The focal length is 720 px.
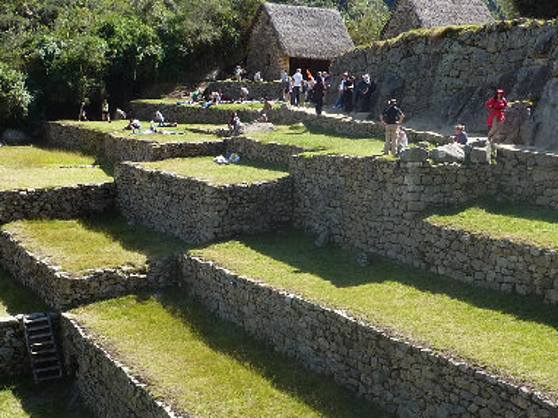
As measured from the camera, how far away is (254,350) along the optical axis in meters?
12.2

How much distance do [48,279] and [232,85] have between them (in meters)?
18.9

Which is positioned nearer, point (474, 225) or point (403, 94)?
point (474, 225)

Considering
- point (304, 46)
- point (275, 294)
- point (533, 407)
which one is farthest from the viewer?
point (304, 46)

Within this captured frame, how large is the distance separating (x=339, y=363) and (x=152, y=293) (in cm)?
571

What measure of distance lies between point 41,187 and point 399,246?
414 inches

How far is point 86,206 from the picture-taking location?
19.6m

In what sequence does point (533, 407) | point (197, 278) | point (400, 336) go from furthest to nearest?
point (197, 278) > point (400, 336) > point (533, 407)

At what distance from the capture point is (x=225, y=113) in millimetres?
26861

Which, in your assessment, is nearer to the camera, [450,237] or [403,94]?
[450,237]

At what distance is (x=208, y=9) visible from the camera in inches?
1420

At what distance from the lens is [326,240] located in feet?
49.8

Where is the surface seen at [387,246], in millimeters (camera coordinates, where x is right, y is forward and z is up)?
(2069, 13768, -732)

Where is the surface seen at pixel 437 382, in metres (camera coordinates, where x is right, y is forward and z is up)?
(2.06, 9.23, -2.26)

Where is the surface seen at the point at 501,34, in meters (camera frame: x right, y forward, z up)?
(5.43, 18.30, 4.20)

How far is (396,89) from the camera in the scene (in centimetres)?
2152

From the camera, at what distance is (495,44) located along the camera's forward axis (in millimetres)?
18399

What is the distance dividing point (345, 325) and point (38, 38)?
2949cm

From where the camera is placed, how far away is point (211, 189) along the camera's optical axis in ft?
51.9

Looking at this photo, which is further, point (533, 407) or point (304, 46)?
point (304, 46)

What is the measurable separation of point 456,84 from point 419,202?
7281 millimetres

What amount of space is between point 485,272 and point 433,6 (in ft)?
60.1

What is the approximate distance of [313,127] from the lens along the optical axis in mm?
21816
